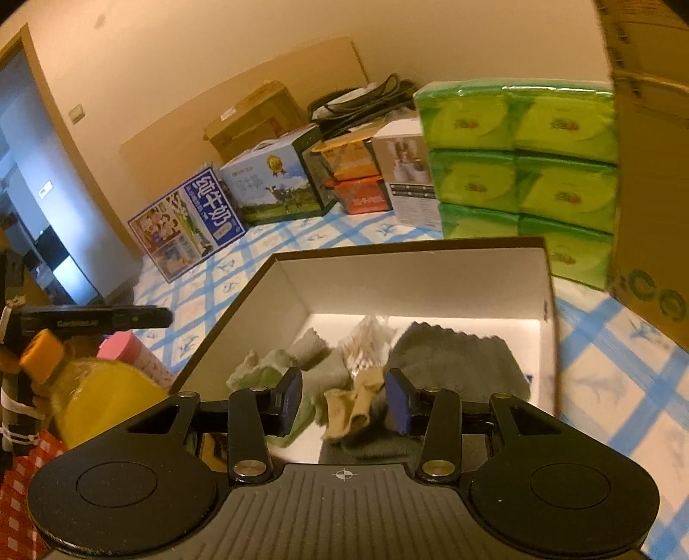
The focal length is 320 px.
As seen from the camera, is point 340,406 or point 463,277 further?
point 463,277

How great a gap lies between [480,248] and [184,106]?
5.095 feet

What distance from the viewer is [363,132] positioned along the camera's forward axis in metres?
0.615

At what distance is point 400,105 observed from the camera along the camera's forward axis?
1.096m

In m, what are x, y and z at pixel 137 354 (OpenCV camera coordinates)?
(-0.301, 0.082, 0.396)

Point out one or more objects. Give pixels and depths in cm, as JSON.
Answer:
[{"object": "tan sock", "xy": [351, 407], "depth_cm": 27.9}, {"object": "yellow bottle", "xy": [99, 396], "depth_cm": 14.7}, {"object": "dark grey cloth", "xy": [456, 362], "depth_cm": 32.4}, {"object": "green-grey towel", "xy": [275, 362], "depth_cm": 34.5}, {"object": "pink container", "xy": [129, 353], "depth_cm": 38.3}]

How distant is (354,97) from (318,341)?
1204 millimetres

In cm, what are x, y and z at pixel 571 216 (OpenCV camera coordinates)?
(26.9, -9.7, 30.4)

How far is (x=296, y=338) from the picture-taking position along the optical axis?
1.549ft

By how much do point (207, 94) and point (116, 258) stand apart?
1955 millimetres

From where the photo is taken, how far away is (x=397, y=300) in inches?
15.74

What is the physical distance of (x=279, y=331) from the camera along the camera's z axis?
44.6cm

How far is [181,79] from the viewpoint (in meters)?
1.171

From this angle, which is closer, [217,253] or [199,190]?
[199,190]

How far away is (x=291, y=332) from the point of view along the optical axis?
467mm

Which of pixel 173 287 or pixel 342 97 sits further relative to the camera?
pixel 342 97

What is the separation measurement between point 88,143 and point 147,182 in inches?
17.77

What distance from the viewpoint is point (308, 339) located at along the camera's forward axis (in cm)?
39.5
